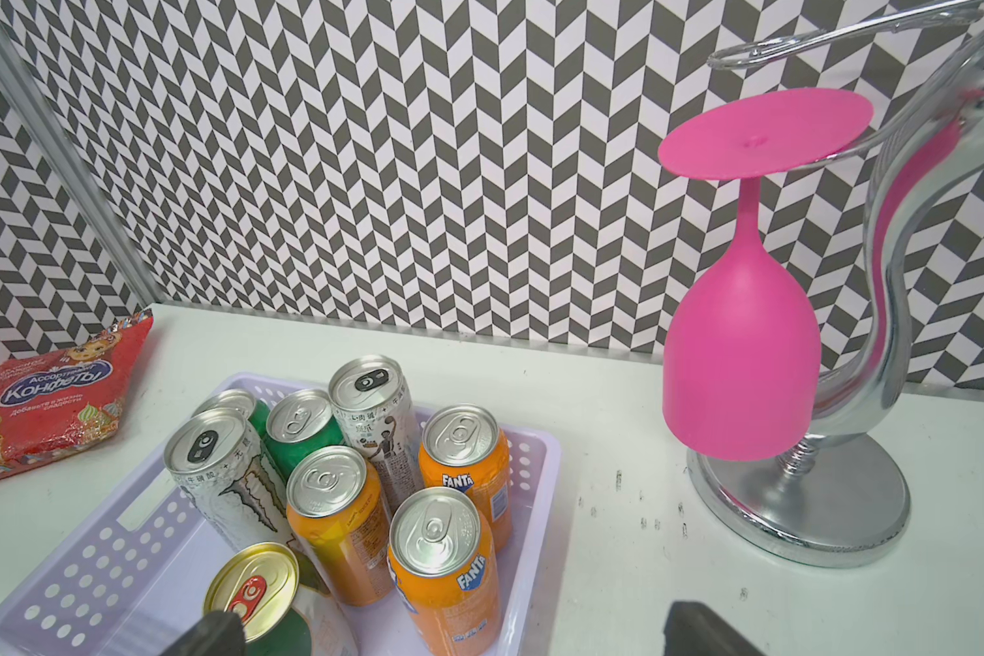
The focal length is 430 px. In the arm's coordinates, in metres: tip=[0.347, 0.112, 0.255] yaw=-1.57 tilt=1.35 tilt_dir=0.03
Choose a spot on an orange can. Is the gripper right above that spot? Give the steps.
Orange can: at (444, 569)
Going straight down, the gripper lands: below the picture
Error right in the picture ~ -0.010 m
Error up in the picture ~ 0.081 m
Picture right, in the arm's axes = (cos(yaw), sin(yaw)) = (cos(-1.57), sin(-1.57)) = (0.001, -1.000)
Picture up, in the arm's axes = (-sin(yaw), cos(yaw)) = (1.000, 0.001)
Move = error right * picture right + error up * picture up = -0.010 * (0.001, -1.000) + 0.081 * (1.000, 0.001) = (0.081, 0.010) m
Target = tip + move = (0.347, 0.112) + (0.081, 0.010) = (0.428, 0.122) m
Distance to move = sqrt(0.081**2 + 0.010**2) = 0.082 m
Lined up (within 0.02 m)? 0.082 >= 0.02, so no
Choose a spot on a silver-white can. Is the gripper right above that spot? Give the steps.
Silver-white can: at (370, 395)
Going straight down, the gripper lands: below the picture
Error right in the picture ~ -0.055 m
Error up in the picture ~ 0.183 m
Picture right, in the arm's axes = (cos(yaw), sin(yaw)) = (cos(-1.57), sin(-1.57)) = (0.001, -1.000)
Picture up, in the arm's axes = (-sin(yaw), cos(yaw)) = (1.000, 0.001)
Move = error right * picture right + error up * picture up = -0.055 * (0.001, -1.000) + 0.183 * (1.000, 0.001) = (0.183, 0.055) m
Target = tip + move = (0.347, 0.112) + (0.183, 0.055) = (0.530, 0.167) m
Distance to move = sqrt(0.183**2 + 0.055**2) = 0.191 m
Lined up (within 0.02 m)? 0.191 >= 0.02, so no
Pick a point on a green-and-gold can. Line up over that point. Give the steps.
Green-and-gold can: at (300, 637)
Going straight down, the gripper lands: below the picture
Error right in the picture ~ -0.095 m
Error up in the picture ~ 0.061 m
Picture right, in the arm's axes = (cos(yaw), sin(yaw)) = (cos(-1.57), sin(-1.57)) = (0.001, -1.000)
Picture up, in the arm's axes = (-sin(yaw), cos(yaw)) = (1.000, 0.001)
Move = error right * picture right + error up * picture up = -0.095 * (0.001, -1.000) + 0.061 * (1.000, 0.001) = (0.061, 0.095) m
Target = tip + move = (0.347, 0.112) + (0.061, 0.095) = (0.408, 0.207) m
Distance to move = sqrt(0.061**2 + 0.095**2) = 0.113 m
Lined up before the move (within 0.02 m)? 0.113 >= 0.02, so no
